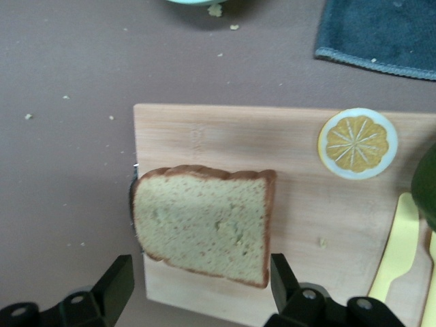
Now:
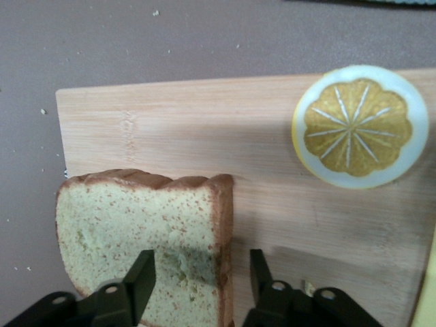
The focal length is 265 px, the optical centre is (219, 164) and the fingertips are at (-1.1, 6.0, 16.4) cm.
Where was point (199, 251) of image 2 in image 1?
[254, 220]
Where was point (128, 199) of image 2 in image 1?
[201, 186]
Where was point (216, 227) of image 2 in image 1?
[267, 204]
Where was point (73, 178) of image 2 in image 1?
[153, 171]
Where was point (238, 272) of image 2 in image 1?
[275, 234]
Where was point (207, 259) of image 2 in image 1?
[259, 225]
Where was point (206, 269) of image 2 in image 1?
[257, 232]
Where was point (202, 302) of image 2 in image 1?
[252, 254]
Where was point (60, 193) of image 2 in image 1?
[140, 182]
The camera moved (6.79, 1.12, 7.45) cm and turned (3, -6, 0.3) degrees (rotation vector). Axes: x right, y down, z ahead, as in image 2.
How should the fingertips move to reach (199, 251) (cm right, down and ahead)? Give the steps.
Match in image 1: (254, 220)
Lens distortion: small
With the camera's turn undone = (254, 220) rotated by (-3, 6, -0.3) degrees = (284, 236)
Shift in x = 284 − 199 = 85 px
Pixels from centre = 284 − 219 = 65 px
Depth = (focal length × move right − pixels from centre × move ahead) ÷ shift = (265 × 6.79 − 65 × 7.45) ÷ 85 = (1799.35 − 484.25) ÷ 85 = 1315.1 ÷ 85 = 15.5 cm
Right of the camera = (x − centre x) × depth ÷ focal length = (199 − 219) × 15.5 ÷ 265 = -1.2 cm
Down from the camera = (y − centre y) × depth ÷ focal length = (251 − 164) × 15.5 ÷ 265 = 5.1 cm
From the fingertips = (right, down, depth) − fingertips = (-1.2, 5.1, 15.5) − (-1.1, 6.0, 16.4) = (-0.1, -0.9, -0.9) cm
Between the fingers? yes
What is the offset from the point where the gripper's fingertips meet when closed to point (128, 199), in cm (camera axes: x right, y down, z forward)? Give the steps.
Match in image 1: (201, 186)
Lens distortion: small
With the camera's turn undone = (201, 186) rotated by (-3, 6, -0.3) degrees = (229, 200)
Shift in x = 229 − 128 = 101 px
Pixels from centre = 229 − 219 = 10 px
Depth = (focal length × move right − pixels from centre × move ahead) ÷ shift = (265 × 6.79 − 10 × 7.45) ÷ 101 = (1799.35 − 74.5) ÷ 101 = 1724.85 ÷ 101 = 17.1 cm
Right of the camera = (x − centre x) × depth ÷ focal length = (128 − 219) × 17.1 ÷ 265 = -5.9 cm
Down from the camera = (y − centre y) × depth ÷ focal length = (199 − 164) × 17.1 ÷ 265 = 2.3 cm
From the fingertips = (right, down, depth) − fingertips = (-5.9, 2.3, 17.1) − (-1.1, 6.0, 16.4) = (-4.8, -3.7, 0.7) cm
Between the fingers? no
